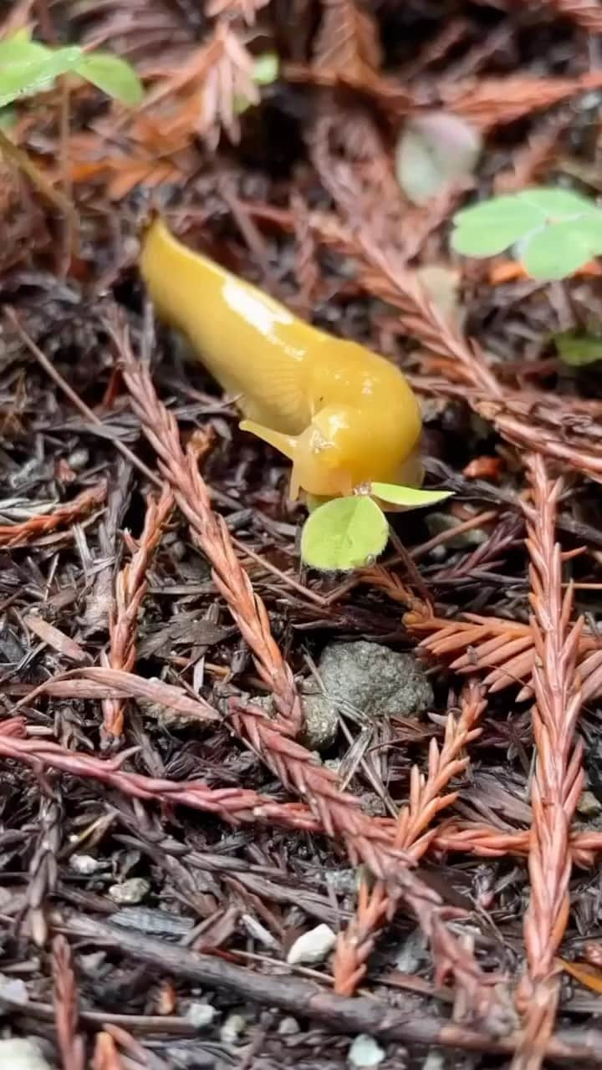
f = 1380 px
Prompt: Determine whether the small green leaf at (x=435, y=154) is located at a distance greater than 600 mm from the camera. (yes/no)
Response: No

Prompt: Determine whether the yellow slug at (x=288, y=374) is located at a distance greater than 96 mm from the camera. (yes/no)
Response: Yes

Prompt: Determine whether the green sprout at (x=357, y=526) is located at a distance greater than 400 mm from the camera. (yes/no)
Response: No

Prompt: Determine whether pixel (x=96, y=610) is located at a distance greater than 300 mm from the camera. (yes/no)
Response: No

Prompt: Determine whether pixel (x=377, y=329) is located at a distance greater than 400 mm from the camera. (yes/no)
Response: No

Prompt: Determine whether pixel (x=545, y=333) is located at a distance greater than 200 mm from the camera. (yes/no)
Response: Yes

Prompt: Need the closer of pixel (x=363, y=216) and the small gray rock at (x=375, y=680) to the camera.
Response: The small gray rock at (x=375, y=680)

